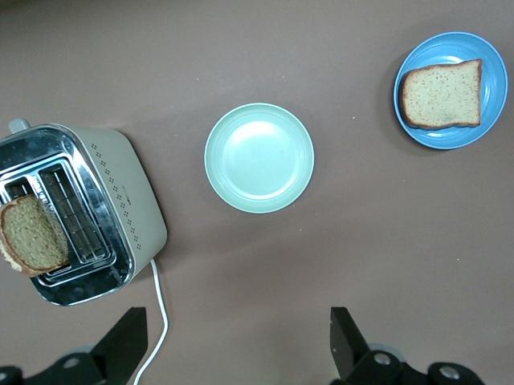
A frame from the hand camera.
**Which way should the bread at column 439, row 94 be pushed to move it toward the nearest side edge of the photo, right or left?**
Right

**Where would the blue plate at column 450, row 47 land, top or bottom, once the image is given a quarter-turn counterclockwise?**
Top

